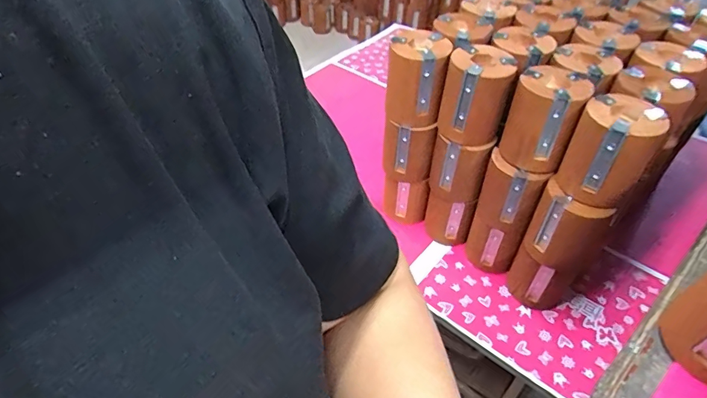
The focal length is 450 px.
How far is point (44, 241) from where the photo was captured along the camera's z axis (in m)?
0.117

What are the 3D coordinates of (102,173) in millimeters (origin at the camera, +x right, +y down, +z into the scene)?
(-72, -7, 128)

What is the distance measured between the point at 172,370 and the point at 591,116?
0.476 meters

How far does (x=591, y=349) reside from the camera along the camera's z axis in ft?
1.993

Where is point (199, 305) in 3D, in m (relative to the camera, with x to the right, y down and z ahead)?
(-0.048, 0.033, 0.140)

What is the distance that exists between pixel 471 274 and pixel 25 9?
65.3cm

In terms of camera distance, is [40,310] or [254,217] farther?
[254,217]

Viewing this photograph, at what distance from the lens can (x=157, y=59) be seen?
0.472 ft

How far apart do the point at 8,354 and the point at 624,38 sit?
744 millimetres

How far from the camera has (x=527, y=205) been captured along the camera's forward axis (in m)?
0.583

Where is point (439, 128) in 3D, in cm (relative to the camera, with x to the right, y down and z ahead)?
(11.5, -9.4, 60.3)

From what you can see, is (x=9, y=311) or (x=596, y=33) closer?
(x=9, y=311)

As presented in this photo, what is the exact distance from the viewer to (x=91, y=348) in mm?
121

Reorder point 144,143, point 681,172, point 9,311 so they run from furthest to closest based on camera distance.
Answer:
point 681,172, point 144,143, point 9,311

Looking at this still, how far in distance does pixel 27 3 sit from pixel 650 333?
45.6cm

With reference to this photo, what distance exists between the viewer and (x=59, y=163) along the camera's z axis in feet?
0.401

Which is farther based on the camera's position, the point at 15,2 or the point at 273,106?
the point at 273,106

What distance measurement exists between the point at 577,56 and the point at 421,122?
0.717 ft

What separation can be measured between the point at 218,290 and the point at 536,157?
491 millimetres

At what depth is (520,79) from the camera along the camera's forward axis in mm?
514

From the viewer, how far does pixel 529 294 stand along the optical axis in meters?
0.643

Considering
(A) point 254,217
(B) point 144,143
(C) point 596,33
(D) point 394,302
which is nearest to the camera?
(B) point 144,143

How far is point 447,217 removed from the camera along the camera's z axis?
2.246 ft
